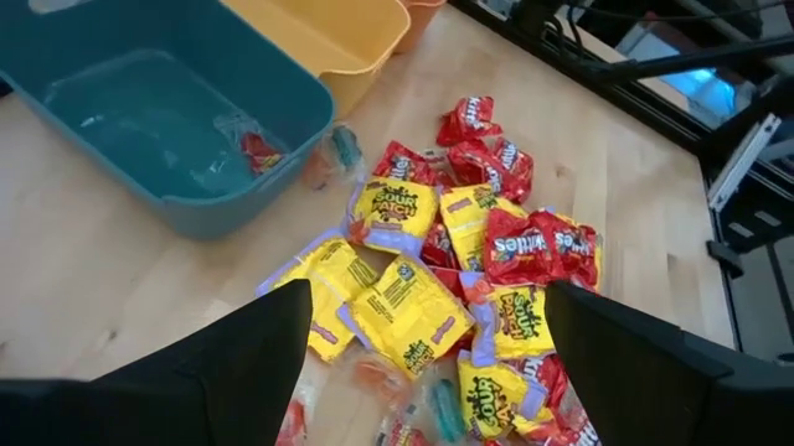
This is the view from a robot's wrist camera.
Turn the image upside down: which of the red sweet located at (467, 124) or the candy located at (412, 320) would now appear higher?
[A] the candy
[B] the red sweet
A
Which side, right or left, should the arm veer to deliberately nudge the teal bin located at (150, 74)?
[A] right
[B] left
B
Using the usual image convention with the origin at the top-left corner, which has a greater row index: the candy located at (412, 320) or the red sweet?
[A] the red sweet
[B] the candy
B
